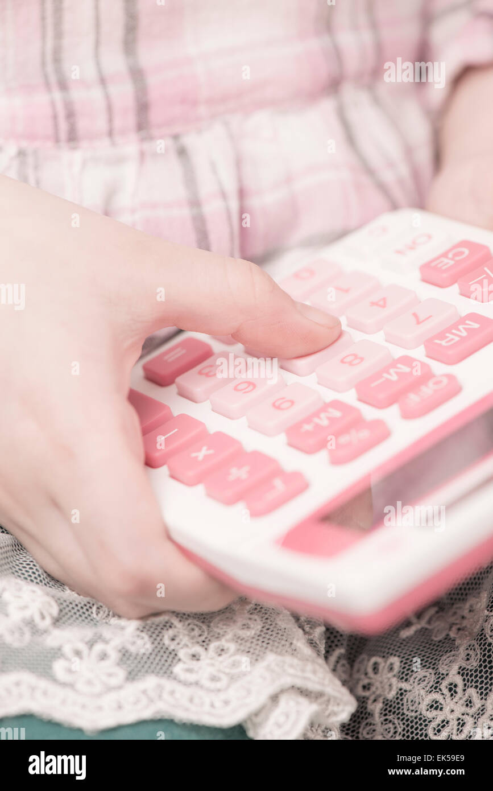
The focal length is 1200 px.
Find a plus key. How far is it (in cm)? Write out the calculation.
Pixel: (240, 476)
Endpoints: (208, 494), (274, 458)
Size in pixels = sqrt((274 - 208)^2 + (494 - 458)^2) = 75 px
Physical size ≈ 1.5 cm
Depth = focal length * physical size / size in pixels = 1200 * 1.5 / 75 = 24.0 cm
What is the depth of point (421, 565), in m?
0.215
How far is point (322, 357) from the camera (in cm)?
27.1
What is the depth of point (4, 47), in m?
0.290
